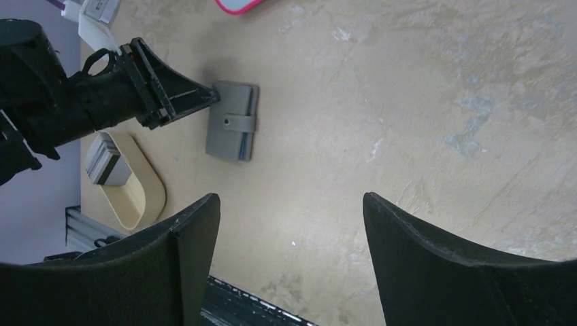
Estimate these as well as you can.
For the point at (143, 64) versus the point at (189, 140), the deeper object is the point at (189, 140).
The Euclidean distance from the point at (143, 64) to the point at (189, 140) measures 15 cm.
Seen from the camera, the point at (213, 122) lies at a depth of 43 cm.
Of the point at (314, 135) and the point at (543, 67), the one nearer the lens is the point at (543, 67).
